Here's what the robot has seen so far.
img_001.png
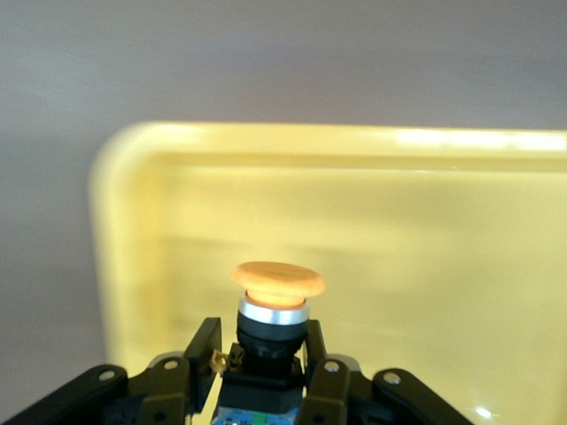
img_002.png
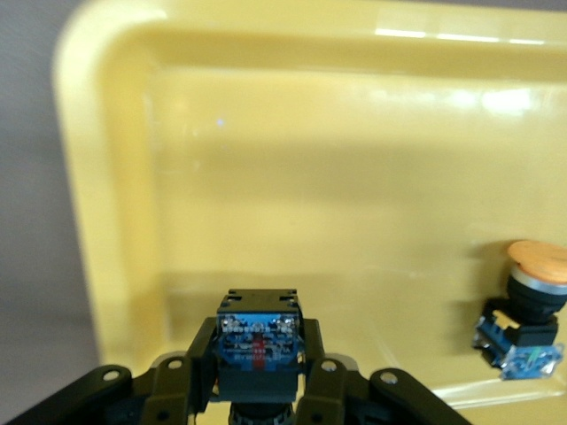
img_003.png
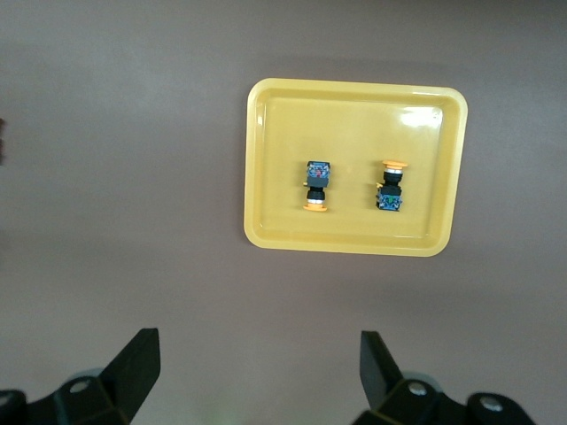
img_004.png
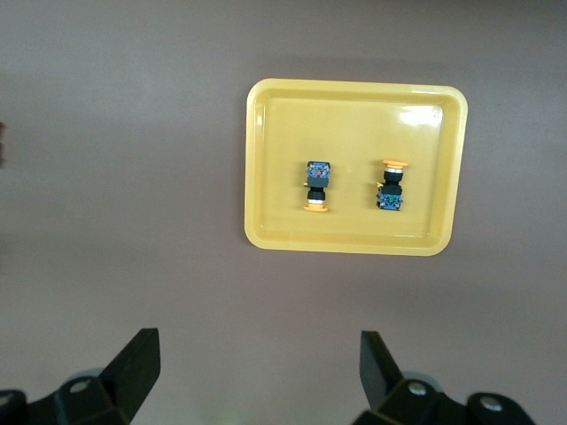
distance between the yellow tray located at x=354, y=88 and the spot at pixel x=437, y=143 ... 16 cm
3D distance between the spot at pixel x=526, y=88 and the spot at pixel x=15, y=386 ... 104 cm
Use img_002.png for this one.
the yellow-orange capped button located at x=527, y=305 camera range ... 19 cm
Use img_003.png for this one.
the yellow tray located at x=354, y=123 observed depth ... 55 cm
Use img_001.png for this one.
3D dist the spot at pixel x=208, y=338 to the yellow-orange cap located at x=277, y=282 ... 4 cm
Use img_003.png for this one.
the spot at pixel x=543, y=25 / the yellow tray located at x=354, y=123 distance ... 31 cm
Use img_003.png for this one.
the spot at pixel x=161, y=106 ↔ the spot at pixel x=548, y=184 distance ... 64 cm
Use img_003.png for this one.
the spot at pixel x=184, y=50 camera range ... 53 cm
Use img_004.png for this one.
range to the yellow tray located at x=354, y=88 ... 52 cm
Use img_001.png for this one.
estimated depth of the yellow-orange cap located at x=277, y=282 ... 13 cm
